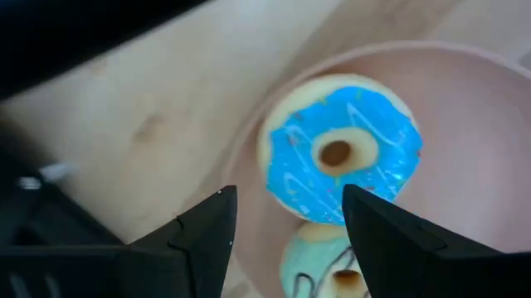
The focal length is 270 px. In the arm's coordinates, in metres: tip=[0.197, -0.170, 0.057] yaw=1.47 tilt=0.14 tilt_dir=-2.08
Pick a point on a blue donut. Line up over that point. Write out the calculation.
Blue donut: pixel (340, 153)
Where the gripper would land: (294, 174)
Error right in the picture ≈ 0.022 m
Error up in the picture ≈ 0.010 m
Picture right, in the arm's axes = (cos(yaw), sin(yaw)) = (cos(1.47), sin(1.47)) = (0.101, 0.995)
Picture up, in the arm's axes = (-sin(yaw), cos(yaw)) = (-0.995, 0.101)
Move = error right × picture right + error up × picture up = 0.022 × (0.101, 0.995) + 0.010 × (-0.995, 0.101) = (-0.008, 0.023) m
Target = tip + move = (0.197, -0.170) + (-0.008, 0.023) = (0.189, -0.147) m
Distance to move = √((-0.008)² + 0.023²) = 0.024 m
Lined up before the move (within 0.02 m)? 0.024 ≥ 0.02, so no
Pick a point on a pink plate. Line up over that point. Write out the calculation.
Pink plate: pixel (465, 124)
Where the gripper would land: (294, 174)
Error right in the picture ≈ 0.090 m
Error up in the picture ≈ 0.021 m
Picture right, in the arm's axes = (cos(yaw), sin(yaw)) = (cos(1.47), sin(1.47)) = (0.101, 0.995)
Picture up, in the arm's axes = (-sin(yaw), cos(yaw)) = (-0.995, 0.101)
Move = error right × picture right + error up × picture up = 0.090 × (0.101, 0.995) + 0.021 × (-0.995, 0.101) = (-0.012, 0.092) m
Target = tip + move = (0.197, -0.170) + (-0.012, 0.092) = (0.185, -0.078) m
Distance to move = √((-0.012)² + 0.092²) = 0.093 m
Lined up before the move (within 0.02 m)? 0.093 ≥ 0.02, so no
